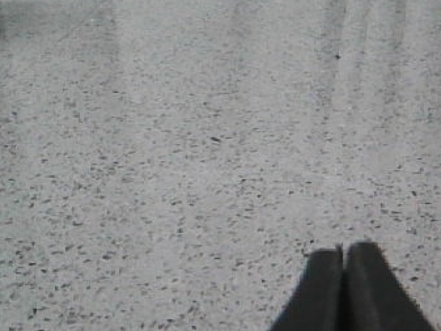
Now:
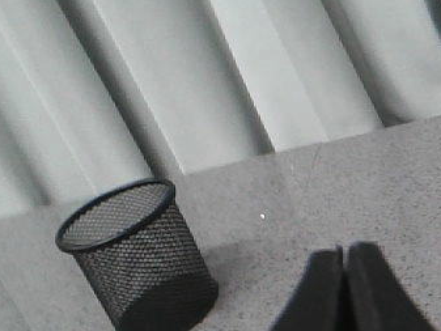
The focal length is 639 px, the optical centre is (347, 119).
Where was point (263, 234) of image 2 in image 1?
[66, 1]
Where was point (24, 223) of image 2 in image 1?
out of view
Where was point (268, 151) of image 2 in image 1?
out of view
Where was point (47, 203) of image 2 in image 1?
out of view
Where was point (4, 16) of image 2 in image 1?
out of view
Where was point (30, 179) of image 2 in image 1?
out of view
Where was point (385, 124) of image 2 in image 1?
out of view
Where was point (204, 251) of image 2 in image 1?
out of view
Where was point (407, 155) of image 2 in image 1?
out of view
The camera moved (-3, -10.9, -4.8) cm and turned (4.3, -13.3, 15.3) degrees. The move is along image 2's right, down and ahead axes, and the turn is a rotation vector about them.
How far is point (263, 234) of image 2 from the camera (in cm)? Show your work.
Match in image 1: (66, 1)
Lens distortion: small
Without the rotation = (66, 1) rotated by (-4.3, 13.3, -15.3) degrees = (216, 109)
Parallax in y = 109 - 234 = -125 px
Pixels from centre = 109 - 119 = -10 px
Depth = (focal length * move down - pixels from centre * move ahead) / parallax = (639 * (-10.9) - (-10) * (-4.8)) / (-125) = (-6965.1 - 48) / (-125) = -7013.1 / (-125) = 56.1 cm
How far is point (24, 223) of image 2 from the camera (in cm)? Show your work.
Match in image 1: out of view, so can't triangulate
Depth by eye: about 76.9 cm
